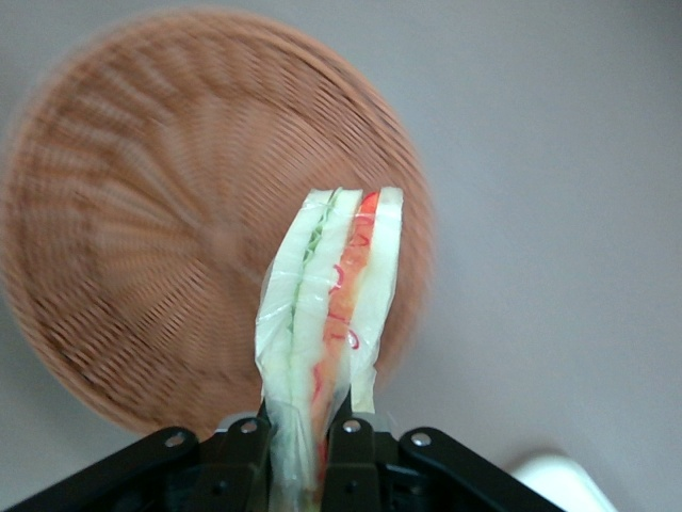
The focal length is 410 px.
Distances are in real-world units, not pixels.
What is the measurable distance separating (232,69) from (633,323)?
359 mm

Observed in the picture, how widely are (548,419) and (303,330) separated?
0.962 feet

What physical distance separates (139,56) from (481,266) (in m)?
0.282

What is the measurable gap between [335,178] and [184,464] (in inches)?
9.17

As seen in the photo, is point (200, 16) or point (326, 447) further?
point (200, 16)

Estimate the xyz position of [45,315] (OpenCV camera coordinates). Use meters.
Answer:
(-0.210, 0.038, 0.289)

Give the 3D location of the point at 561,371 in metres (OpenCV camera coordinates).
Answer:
(0.177, 0.090, 0.335)

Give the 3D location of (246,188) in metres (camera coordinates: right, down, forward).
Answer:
(-0.073, -0.055, 0.309)

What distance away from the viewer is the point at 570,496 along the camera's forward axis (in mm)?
347

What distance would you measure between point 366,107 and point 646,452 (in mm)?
359

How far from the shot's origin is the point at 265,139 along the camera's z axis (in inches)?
11.97

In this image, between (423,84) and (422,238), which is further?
(423,84)

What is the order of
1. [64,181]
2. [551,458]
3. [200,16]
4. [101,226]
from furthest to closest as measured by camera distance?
[551,458]
[101,226]
[64,181]
[200,16]

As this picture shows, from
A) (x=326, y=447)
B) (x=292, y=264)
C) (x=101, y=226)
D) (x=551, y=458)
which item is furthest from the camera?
(x=551, y=458)

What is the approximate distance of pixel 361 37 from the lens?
30.4 centimetres

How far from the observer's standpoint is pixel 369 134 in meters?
0.273

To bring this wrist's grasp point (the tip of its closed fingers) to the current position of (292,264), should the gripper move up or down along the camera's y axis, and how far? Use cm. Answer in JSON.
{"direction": "up", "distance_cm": 5.1}

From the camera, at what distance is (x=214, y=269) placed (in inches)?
12.52

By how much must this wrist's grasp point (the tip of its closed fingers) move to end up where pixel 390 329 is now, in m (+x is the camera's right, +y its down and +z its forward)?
(0.044, -0.006, 0.120)

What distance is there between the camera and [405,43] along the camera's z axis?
0.303m

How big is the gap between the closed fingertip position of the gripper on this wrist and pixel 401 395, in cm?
19.7

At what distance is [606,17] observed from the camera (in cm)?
29.7

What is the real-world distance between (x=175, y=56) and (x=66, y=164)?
0.362ft

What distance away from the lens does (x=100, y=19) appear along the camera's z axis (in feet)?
1.010

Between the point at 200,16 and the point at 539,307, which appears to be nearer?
the point at 200,16

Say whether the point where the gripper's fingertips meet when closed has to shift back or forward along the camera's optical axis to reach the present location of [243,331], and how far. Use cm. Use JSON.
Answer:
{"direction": "forward", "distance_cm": 16.0}

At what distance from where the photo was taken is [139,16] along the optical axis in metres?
0.306
